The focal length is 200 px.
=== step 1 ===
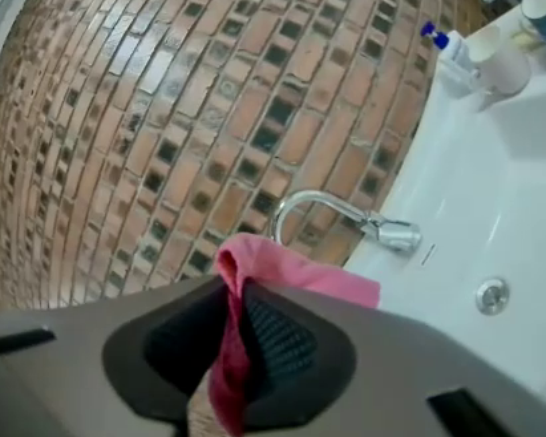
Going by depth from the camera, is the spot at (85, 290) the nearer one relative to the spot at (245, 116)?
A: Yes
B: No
B
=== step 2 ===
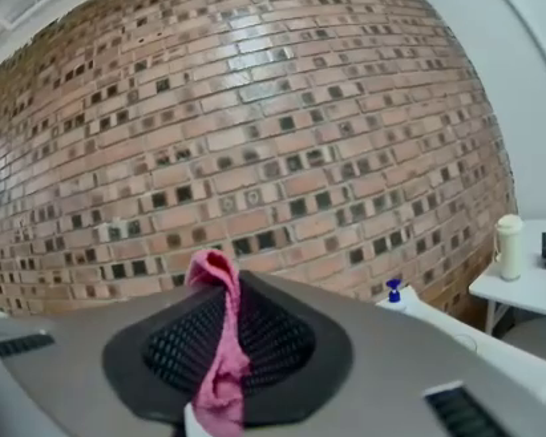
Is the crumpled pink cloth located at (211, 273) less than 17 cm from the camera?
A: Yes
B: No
A
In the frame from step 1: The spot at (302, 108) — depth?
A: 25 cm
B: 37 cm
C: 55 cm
B
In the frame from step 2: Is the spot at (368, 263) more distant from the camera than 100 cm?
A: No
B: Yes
A
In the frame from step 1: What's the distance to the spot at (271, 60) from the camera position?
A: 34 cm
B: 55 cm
A
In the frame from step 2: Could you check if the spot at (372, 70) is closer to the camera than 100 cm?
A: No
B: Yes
B
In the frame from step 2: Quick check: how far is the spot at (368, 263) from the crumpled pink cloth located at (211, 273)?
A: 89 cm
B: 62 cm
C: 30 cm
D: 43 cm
B
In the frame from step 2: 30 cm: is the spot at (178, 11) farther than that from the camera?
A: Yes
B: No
A
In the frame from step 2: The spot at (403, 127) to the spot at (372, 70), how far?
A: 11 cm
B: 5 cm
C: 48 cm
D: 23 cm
D
